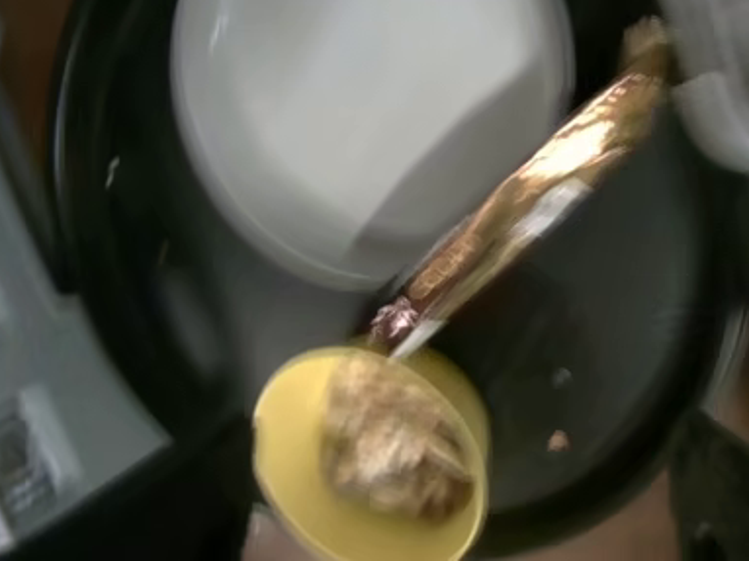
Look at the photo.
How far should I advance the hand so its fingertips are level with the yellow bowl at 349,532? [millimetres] Approx. 153 millimetres.
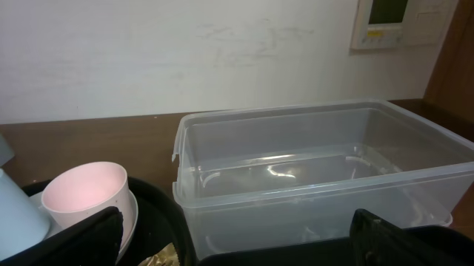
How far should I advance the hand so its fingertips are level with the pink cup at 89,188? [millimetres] Approx. 144 millimetres.
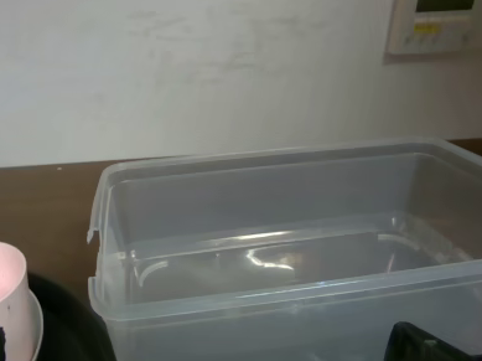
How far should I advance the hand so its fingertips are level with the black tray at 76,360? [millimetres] Approx. 143 millimetres.
